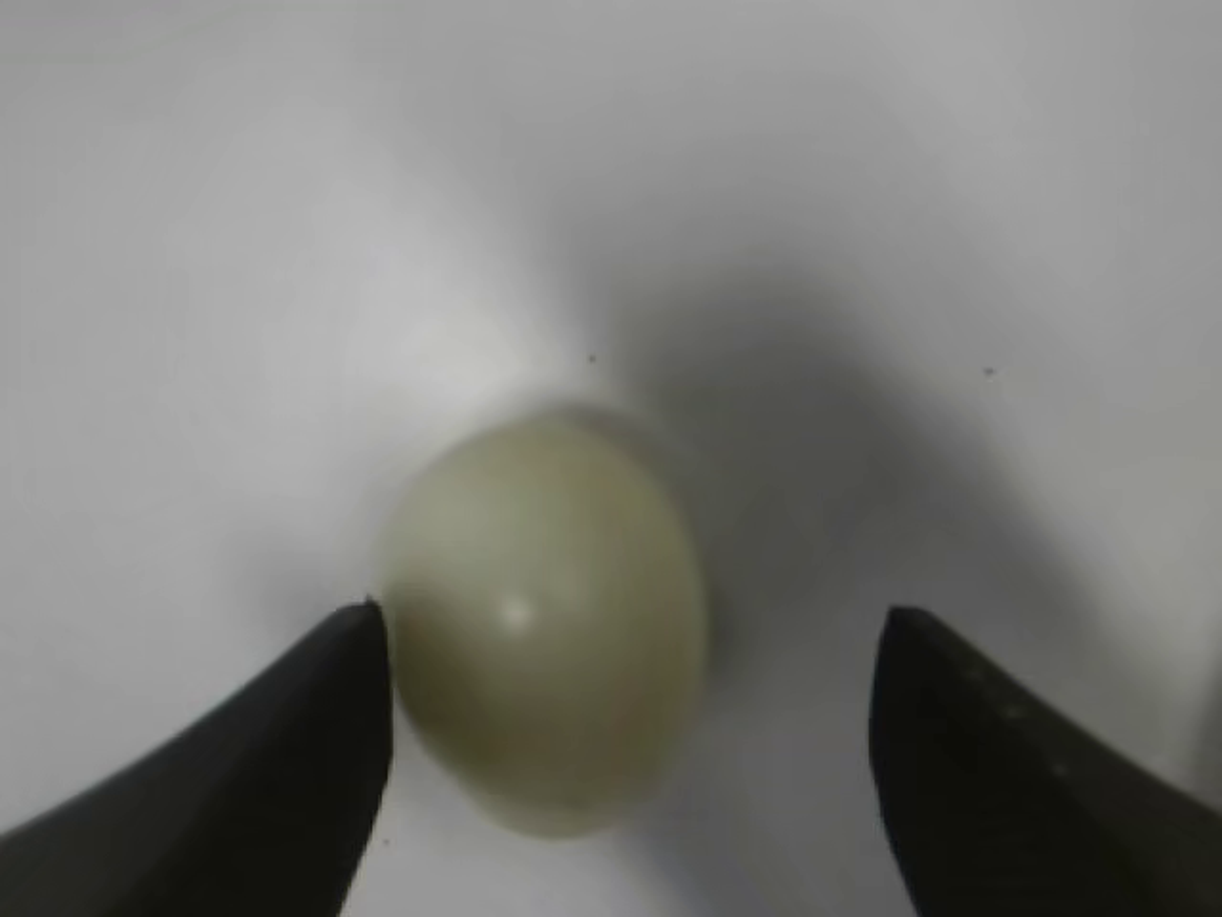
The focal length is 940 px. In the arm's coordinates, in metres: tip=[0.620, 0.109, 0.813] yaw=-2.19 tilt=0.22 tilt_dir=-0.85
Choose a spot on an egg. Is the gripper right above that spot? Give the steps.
Egg: pixel (545, 623)
Going straight down, the gripper lands at: (625, 653)
Error right in the image ≈ -0.011 m
Error up in the image ≈ 0.005 m
Image right, in the arm's axes = (cos(yaw), sin(yaw)) = (cos(-2.19), sin(-2.19)) = (-0.580, -0.814)
Image up, in the arm's axes = (-sin(yaw), cos(yaw)) = (0.814, -0.580)
Move = error right * image right + error up * image up = -0.011 * (-0.580, -0.814) + 0.005 * (0.814, -0.580) = (0.010, 0.006) m
New position = tip + move = (0.620, 0.109) + (0.010, 0.006) = (0.630, 0.115) m
Distance to move = sqrt(0.010^2 + 0.006^2) = 0.012 m
Lined up (within 0.02 m)? 0.012 < 0.02, so yes
